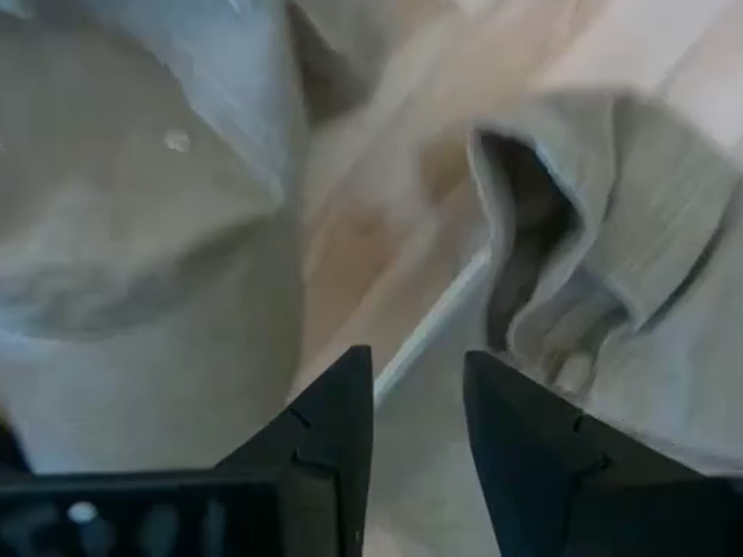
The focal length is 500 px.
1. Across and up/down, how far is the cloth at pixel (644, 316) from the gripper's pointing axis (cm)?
The gripper should go 11.8 cm right and 4.2 cm down.
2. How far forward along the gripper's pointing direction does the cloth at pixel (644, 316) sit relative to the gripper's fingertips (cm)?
The cloth at pixel (644, 316) is 12.5 cm ahead.
